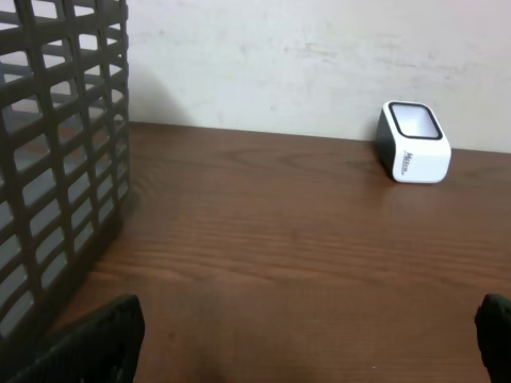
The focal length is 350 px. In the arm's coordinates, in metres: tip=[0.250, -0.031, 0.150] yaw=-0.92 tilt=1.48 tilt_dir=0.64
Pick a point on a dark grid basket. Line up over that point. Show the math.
Dark grid basket: at (47, 129)
Spot straight below the gripper: below the image
Gap right in the image: about -0.146 m
Gap up in the image: about 0.121 m
Image right, in the arm's axes = (cos(yaw), sin(yaw)) = (cos(-0.92), sin(-0.92)) = (0.606, -0.796)
Image up, in the arm's axes = (-sin(yaw), cos(yaw)) = (0.796, 0.606)
Move = gap right * image right + gap up * image up = -0.146 * (0.606, -0.796) + 0.121 * (0.796, 0.606) = (0.008, 0.190) m
Goal = tip + move = (0.250, -0.031) + (0.008, 0.190) = (0.258, 0.159) m
Distance to move = sqrt(0.008^2 + 0.190^2) = 0.190 m
Lined up to begin with (within 0.02 m)? 0.190 >= 0.02, so no
